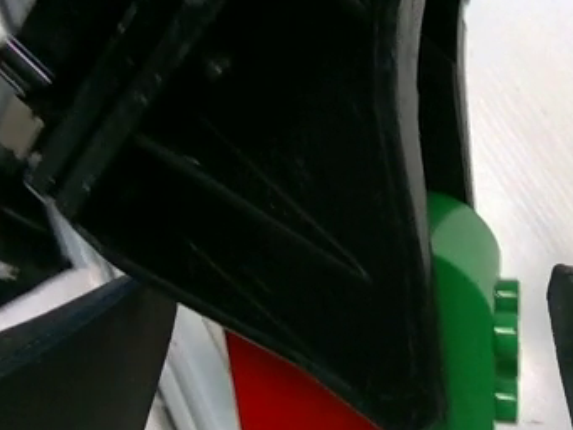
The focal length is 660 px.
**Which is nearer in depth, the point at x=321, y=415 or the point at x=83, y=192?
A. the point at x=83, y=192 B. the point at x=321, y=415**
A

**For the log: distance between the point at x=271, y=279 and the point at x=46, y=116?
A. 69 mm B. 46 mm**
B

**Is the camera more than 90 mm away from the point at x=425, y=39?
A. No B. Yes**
B

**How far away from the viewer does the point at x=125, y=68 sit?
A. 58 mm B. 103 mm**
B

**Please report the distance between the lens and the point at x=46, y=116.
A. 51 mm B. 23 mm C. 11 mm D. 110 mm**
D

